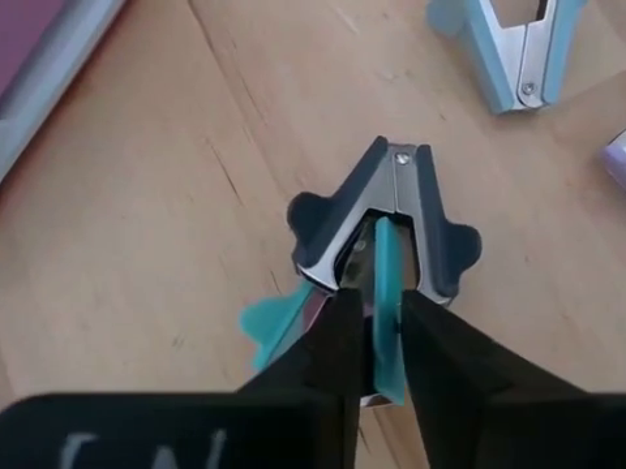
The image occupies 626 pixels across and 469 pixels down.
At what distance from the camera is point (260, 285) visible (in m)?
0.144

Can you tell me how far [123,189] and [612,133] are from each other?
173mm

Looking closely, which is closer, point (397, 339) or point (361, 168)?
point (397, 339)

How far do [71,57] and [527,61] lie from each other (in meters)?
0.157

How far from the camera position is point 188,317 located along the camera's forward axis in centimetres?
14.6

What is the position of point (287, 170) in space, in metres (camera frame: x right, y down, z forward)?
(-0.009, -0.023, 0.150)

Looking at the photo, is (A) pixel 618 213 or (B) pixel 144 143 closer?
(A) pixel 618 213

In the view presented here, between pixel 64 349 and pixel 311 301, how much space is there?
0.302ft

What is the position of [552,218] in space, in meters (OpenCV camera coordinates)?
(0.080, -0.005, 0.135)

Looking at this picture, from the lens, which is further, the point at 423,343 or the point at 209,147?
the point at 209,147

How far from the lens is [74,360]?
0.488 ft

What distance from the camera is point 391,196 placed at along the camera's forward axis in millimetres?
128

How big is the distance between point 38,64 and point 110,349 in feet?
0.331

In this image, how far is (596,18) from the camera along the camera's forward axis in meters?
0.144

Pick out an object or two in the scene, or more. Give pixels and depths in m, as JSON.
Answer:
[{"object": "teal staple remover", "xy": [380, 325], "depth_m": 0.104}, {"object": "dark blue staple remover", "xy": [450, 248], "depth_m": 0.115}]

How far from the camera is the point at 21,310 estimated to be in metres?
0.154

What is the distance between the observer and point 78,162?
0.162m

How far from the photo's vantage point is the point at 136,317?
14.8cm
